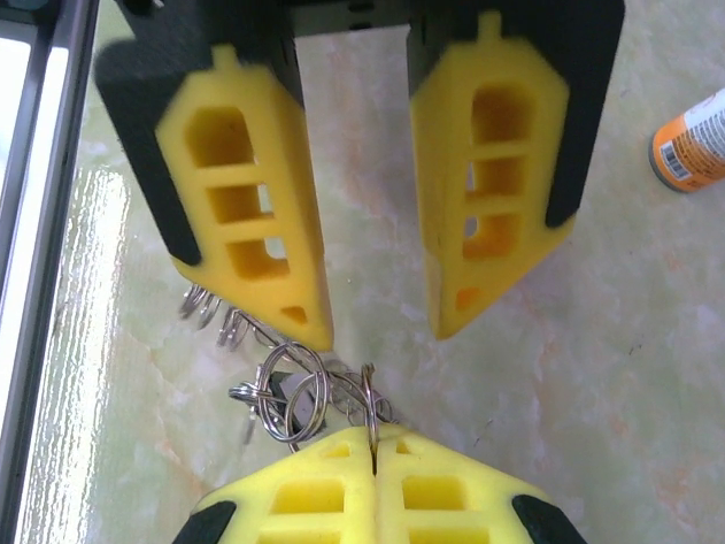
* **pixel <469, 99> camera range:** 71 millimeters
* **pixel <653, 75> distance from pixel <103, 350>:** 420 millimeters
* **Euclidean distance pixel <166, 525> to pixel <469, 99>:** 225 millimeters
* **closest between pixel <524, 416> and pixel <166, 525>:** pixel <166, 525>
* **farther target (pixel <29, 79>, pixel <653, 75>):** pixel <653, 75>
